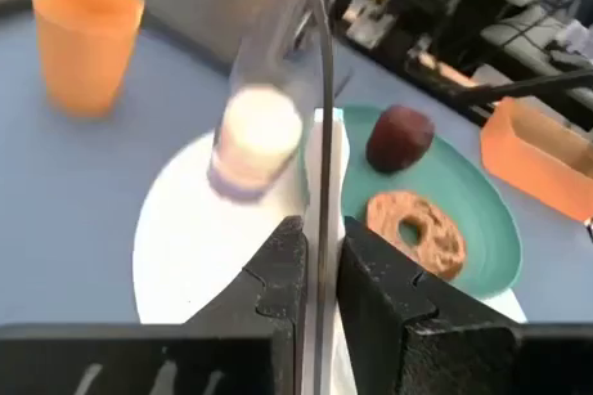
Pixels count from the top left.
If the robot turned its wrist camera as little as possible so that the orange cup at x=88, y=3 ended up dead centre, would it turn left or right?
Left.
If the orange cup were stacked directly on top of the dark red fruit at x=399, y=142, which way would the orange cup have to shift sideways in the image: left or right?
Right.
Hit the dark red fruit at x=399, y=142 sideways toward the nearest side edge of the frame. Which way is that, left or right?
Right.
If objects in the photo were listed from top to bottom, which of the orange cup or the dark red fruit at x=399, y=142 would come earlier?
The orange cup.
